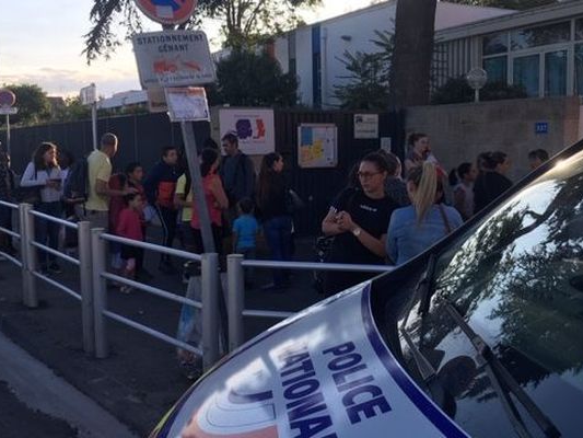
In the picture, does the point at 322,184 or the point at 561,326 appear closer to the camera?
the point at 561,326

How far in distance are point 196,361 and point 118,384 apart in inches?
22.0

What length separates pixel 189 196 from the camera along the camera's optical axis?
348 inches

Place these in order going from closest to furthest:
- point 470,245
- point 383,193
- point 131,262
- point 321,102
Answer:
point 470,245, point 383,193, point 131,262, point 321,102

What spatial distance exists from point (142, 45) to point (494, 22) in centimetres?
1813

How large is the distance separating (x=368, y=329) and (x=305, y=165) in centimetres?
992

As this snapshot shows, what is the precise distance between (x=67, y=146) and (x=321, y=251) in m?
15.7

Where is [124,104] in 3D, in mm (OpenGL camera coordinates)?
(-8577, 5860, -39334)

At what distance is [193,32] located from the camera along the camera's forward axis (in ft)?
16.1

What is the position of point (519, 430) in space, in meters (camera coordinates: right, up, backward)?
(0.45, -0.42, -1.52)

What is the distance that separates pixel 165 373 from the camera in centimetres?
537

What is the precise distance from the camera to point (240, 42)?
28.2 metres

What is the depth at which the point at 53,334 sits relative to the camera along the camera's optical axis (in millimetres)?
6499

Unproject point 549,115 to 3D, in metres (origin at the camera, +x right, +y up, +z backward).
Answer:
(3.79, 1.52, -11.15)

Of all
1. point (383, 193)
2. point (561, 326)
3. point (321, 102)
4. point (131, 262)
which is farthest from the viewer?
point (321, 102)

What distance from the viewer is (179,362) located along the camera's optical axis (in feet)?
17.6

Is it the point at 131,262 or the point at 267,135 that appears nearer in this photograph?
the point at 131,262

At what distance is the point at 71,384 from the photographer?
5484 mm

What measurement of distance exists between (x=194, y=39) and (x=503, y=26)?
58.2ft

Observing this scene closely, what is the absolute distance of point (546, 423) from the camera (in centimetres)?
151

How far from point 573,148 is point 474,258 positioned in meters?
0.48

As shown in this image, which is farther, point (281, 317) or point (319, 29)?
point (319, 29)

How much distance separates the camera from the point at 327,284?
16.7ft
